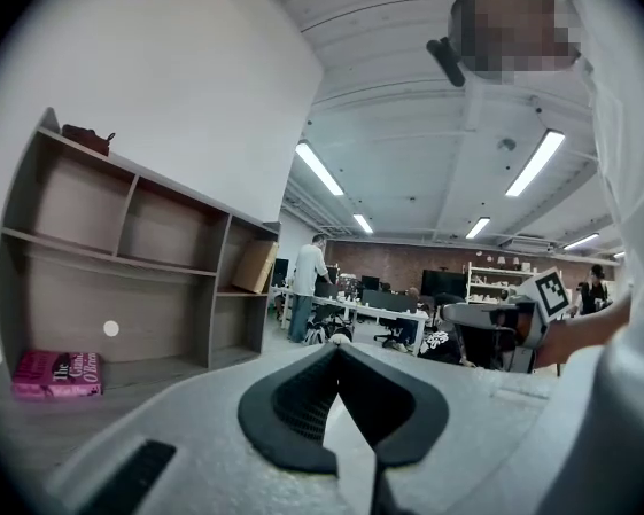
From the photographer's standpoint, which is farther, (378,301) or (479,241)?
(479,241)

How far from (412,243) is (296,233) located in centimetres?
350.4

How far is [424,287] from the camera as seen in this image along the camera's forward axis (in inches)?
177.72

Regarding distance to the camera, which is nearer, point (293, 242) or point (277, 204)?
point (277, 204)

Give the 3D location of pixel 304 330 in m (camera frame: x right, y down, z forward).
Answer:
(-0.295, 1.209, 2.726)

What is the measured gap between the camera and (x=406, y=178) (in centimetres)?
254.6

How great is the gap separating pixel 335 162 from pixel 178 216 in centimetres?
255.8

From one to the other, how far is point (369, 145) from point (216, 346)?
2.601m

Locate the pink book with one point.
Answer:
(57, 373)

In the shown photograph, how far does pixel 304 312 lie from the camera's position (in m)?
2.702

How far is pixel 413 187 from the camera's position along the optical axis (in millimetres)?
2751

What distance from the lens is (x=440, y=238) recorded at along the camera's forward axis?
441.7 centimetres

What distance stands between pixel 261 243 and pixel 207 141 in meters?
0.478

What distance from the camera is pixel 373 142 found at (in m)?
1.990

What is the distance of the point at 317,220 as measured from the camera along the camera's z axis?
5.026 m

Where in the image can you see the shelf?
(142, 264)

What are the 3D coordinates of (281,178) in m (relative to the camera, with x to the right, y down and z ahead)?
(-0.234, -0.453, 0.942)

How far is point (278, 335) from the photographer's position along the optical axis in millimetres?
2985

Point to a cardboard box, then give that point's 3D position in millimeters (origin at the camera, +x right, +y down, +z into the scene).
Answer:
(253, 266), at (-293, 38, 716)

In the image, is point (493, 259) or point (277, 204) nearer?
point (277, 204)
